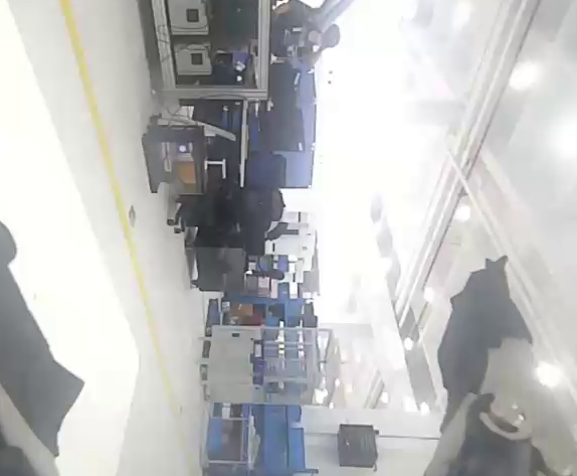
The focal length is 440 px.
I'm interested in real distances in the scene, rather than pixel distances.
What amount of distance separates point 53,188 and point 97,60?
6.626 feet

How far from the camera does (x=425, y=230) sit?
7158 millimetres

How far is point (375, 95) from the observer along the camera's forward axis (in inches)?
260.13

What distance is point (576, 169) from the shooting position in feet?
15.600

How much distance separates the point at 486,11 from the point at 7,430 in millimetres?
6958

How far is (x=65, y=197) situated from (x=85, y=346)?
21.2 cm

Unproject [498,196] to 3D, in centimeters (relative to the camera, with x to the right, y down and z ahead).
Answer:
(264.5, -50.7, 606.7)

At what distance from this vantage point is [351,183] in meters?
6.941

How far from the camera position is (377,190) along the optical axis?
7278mm

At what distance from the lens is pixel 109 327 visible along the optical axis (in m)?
0.709

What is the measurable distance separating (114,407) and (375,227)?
7054mm

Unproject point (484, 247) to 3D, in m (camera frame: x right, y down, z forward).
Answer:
(2.565, 0.144, 6.264)

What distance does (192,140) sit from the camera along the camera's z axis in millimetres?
3314

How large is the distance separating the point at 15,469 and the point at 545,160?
5.922 m

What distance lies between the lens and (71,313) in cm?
56.8

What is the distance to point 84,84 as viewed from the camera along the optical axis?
2.117 meters

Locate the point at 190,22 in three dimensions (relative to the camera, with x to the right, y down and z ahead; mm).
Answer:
(-670, -1415, 2977)

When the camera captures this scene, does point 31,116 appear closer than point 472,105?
Yes

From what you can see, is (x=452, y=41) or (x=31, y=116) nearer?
(x=31, y=116)

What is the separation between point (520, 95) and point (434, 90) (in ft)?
4.375
